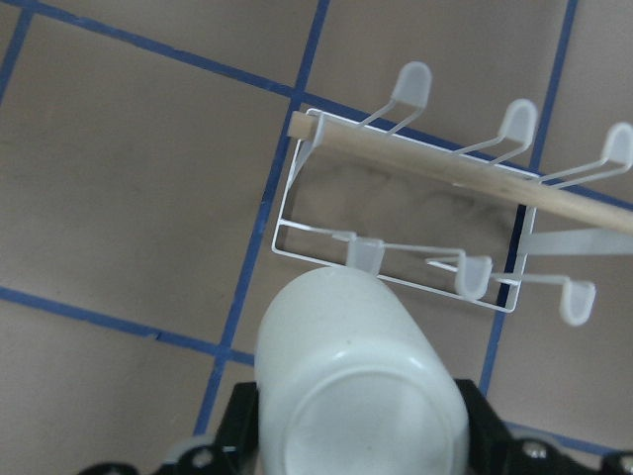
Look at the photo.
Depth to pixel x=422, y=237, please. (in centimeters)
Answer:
Around 42.2 cm.
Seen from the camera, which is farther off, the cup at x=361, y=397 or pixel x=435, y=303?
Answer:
It would be pixel x=435, y=303.
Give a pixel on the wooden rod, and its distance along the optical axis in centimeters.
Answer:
x=465, y=178, 24.9 cm
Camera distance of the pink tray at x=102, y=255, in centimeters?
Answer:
I can't answer that: there isn't a pink tray in the photo.
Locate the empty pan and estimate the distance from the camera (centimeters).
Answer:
I can't spot any empty pan.
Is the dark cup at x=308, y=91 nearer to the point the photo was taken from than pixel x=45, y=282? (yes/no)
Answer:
The camera can't see the dark cup from here.
